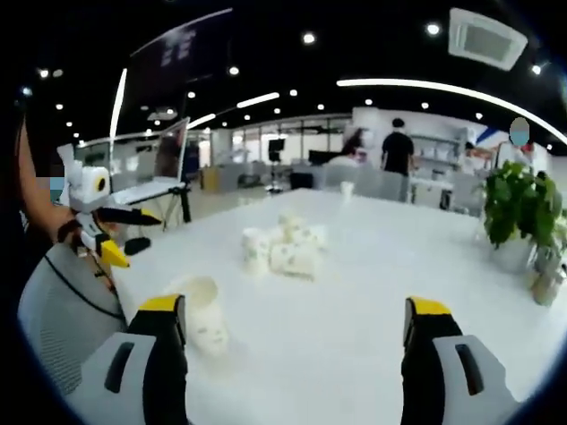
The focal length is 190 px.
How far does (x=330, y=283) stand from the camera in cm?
33.8

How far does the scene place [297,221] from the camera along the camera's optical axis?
47.1 cm

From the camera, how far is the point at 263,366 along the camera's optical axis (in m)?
0.173

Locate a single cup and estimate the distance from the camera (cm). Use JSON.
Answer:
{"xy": [347, 188], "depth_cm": 98.7}

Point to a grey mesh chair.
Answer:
(59, 320)

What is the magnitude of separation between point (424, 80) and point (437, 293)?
3977 mm

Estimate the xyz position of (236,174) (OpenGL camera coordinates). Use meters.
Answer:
(-1.380, 1.137, -5.427)

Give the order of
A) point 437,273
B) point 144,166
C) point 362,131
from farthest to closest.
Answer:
point 144,166 → point 362,131 → point 437,273

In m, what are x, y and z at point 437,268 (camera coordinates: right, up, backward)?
(0.368, -0.135, -0.329)

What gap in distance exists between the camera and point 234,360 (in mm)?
179

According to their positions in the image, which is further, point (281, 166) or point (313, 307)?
point (281, 166)

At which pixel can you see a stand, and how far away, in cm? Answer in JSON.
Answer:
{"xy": [167, 168], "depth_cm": 65.1}

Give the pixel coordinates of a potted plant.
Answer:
[520, 208]

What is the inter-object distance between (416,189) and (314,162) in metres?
3.440

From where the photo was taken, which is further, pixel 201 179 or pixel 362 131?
pixel 201 179

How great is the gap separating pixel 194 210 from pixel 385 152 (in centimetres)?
369.7

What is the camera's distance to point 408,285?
29.8 cm

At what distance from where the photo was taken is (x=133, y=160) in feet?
13.974

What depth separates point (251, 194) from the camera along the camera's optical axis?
5.037 meters

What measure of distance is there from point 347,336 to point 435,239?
505 mm

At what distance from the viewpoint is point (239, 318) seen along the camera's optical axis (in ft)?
0.835
